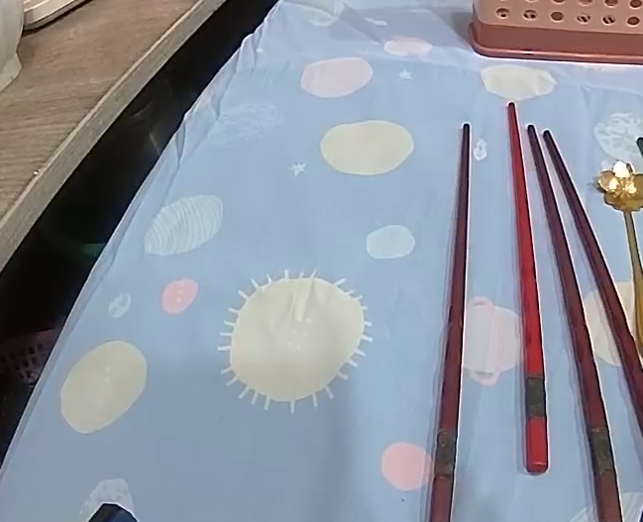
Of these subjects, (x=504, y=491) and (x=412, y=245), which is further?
(x=412, y=245)

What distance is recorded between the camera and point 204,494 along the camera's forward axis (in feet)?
0.710

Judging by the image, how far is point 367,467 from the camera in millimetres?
213

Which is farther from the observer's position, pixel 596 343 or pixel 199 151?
pixel 199 151

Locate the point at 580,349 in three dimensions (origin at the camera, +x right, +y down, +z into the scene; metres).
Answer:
(0.104, 0.035, 0.229)

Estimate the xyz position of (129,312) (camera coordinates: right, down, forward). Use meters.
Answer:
(-0.095, 0.024, 0.291)

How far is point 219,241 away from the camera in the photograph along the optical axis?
0.313 metres

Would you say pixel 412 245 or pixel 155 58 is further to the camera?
pixel 155 58

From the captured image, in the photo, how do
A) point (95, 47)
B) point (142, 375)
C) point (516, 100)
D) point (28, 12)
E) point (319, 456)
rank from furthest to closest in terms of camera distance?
point (28, 12), point (95, 47), point (516, 100), point (142, 375), point (319, 456)

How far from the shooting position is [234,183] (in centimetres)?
34.6

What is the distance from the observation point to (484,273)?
0.268m

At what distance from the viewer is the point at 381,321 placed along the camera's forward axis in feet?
0.848

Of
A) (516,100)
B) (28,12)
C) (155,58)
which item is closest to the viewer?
(516,100)

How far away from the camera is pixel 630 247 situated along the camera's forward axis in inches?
10.42

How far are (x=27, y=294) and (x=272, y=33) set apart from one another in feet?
1.106

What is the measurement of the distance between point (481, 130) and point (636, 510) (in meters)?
0.233

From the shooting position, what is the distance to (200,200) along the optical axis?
341mm

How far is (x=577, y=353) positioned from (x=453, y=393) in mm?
54

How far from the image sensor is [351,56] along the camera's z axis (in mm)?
425

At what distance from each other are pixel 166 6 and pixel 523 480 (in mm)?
463

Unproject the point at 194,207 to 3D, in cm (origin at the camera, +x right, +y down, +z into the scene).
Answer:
(-7.1, -3.1, 33.7)

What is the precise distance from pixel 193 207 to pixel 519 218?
176 mm

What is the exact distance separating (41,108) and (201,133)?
0.395ft
